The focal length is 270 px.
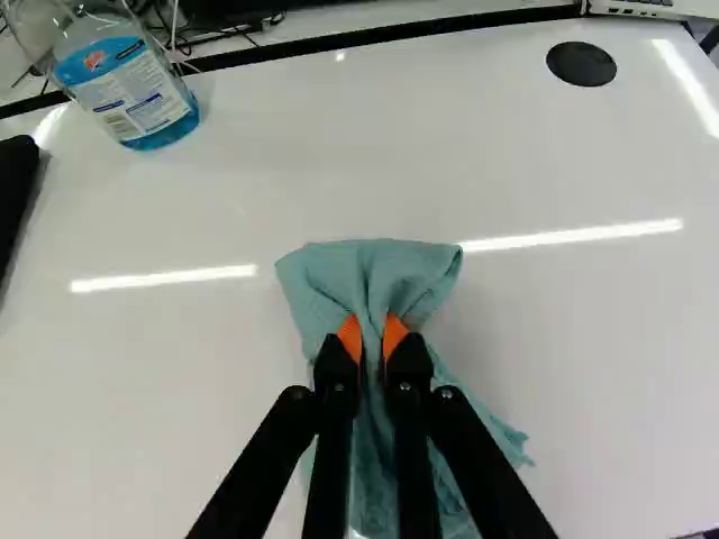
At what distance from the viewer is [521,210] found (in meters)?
0.283

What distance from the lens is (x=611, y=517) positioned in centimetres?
19.5

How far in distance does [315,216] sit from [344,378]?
0.213 meters

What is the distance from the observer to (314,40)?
0.394 metres

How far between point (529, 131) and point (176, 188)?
1.409 feet

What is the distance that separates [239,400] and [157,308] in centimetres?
13.1

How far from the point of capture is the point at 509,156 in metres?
0.306

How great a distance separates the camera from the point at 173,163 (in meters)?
0.338

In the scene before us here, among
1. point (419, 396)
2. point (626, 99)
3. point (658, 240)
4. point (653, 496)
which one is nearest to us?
point (419, 396)

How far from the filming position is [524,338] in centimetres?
24.1

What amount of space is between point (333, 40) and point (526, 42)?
27.5 cm

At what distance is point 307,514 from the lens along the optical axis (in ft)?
0.266

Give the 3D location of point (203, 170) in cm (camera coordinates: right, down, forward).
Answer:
(-20.6, -13.7, 33.1)

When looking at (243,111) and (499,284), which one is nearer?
(499,284)

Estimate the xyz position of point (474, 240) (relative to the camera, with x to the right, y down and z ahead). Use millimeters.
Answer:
(108, -41, 275)

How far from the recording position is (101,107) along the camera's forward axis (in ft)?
0.940

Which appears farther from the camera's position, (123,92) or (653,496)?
(123,92)
